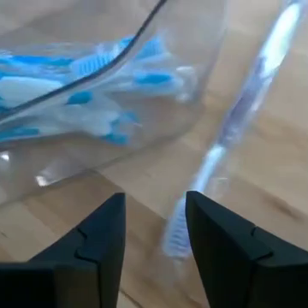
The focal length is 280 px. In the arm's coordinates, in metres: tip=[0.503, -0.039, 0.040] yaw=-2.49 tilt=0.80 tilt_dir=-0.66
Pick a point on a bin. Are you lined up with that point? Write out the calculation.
Bin: pixel (9, 154)
Where the gripper would land, going straight down: (173, 219)
Gap right in the picture ≈ -0.103 m
Gap up in the picture ≈ 0.045 m
Picture right, in the arm's axes = (cos(yaw), sin(yaw)) = (cos(-2.49), sin(-2.49)) = (-0.795, -0.606)
Picture up, in the arm's axes = (-sin(yaw), cos(yaw)) = (0.606, -0.795)
Move = gap right × picture right + gap up × picture up = -0.103 × (-0.795, -0.606) + 0.045 × (0.606, -0.795) = (0.109, 0.027) m
Goal = tip + move = (0.503, -0.039) + (0.109, 0.027) = (0.612, -0.012) m
Distance to move = √(0.109² + 0.027²) = 0.112 m
Lined up (within 0.02 m)? 0.112 ≥ 0.02, so no
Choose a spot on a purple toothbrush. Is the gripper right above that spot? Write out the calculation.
Purple toothbrush: pixel (244, 115)
Where the gripper would land, going straight down: (173, 219)
Gap right in the picture ≈ 0.043 m
Gap up in the picture ≈ 0.059 m
Picture right, in the arm's axes = (cos(yaw), sin(yaw)) = (cos(-2.49), sin(-2.49)) = (-0.795, -0.606)
Picture up, in the arm's axes = (-sin(yaw), cos(yaw)) = (0.606, -0.795)
Move = gap right × picture right + gap up × picture up = 0.043 × (-0.795, -0.606) + 0.059 × (0.606, -0.795) = (0.002, -0.073) m
Goal = tip + move = (0.503, -0.039) + (0.002, -0.073) = (0.505, -0.112) m
Distance to move = √(0.002² + (-0.073)²) = 0.073 m
Lined up (within 0.02 m)? 0.073 ≥ 0.02, so no
